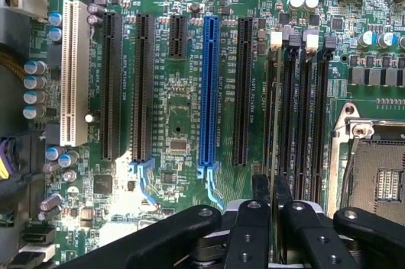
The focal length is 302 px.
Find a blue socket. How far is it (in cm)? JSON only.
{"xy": [207, 93], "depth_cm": 18.2}
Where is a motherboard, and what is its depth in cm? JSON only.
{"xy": [184, 136], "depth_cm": 18.8}
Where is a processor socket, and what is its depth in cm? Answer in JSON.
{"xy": [390, 178], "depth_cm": 18.9}
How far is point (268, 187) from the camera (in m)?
0.139
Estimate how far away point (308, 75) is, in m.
0.184
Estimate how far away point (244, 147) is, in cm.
18.4
